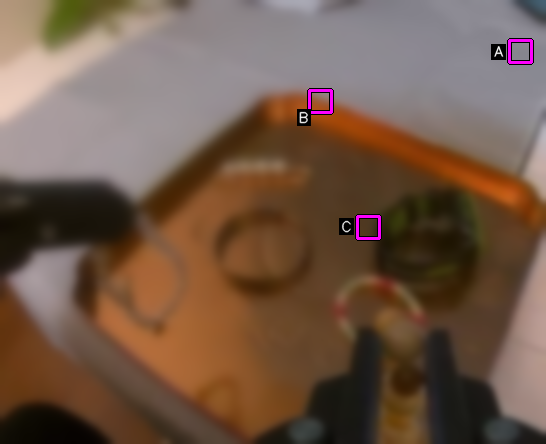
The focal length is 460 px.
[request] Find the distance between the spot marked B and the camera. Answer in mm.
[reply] 385
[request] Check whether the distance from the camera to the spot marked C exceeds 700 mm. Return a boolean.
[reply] false
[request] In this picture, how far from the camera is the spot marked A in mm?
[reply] 479
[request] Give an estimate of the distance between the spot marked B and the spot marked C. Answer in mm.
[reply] 136
